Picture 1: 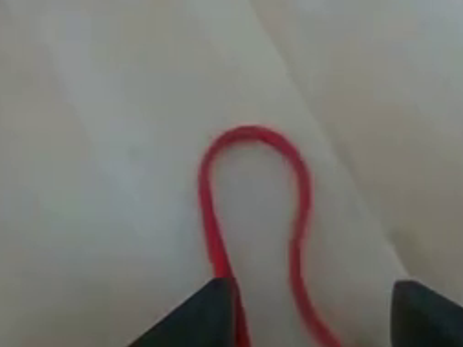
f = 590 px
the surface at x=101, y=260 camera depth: 10.2 cm
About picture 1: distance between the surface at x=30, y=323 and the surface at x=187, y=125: 4.4 cm
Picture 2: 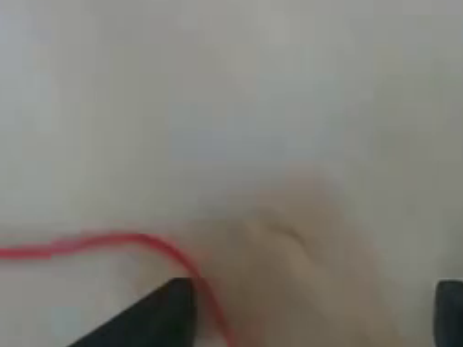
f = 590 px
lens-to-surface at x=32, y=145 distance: 11.2 cm
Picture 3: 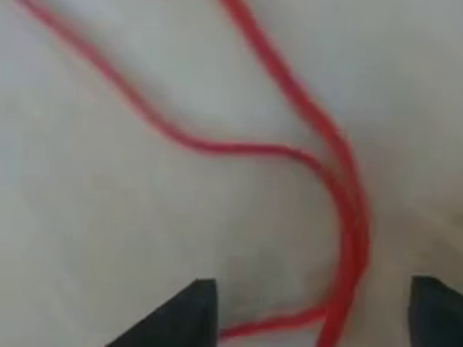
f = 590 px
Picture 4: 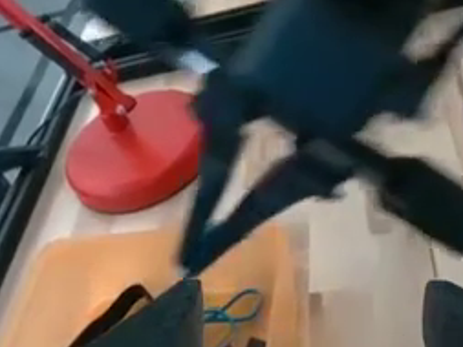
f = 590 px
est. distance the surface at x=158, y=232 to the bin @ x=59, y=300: 10.1 cm
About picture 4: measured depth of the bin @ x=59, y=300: 45.0 cm
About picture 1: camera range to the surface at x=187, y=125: 11.0 cm
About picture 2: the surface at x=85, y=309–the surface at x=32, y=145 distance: 3.2 cm
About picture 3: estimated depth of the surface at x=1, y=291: 12.1 cm
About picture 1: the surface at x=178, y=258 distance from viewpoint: 10.4 cm
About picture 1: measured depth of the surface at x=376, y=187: 11.3 cm
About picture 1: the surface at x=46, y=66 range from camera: 10.9 cm
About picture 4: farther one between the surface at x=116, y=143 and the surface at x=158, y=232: the surface at x=116, y=143
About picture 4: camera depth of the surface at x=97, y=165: 55.0 cm
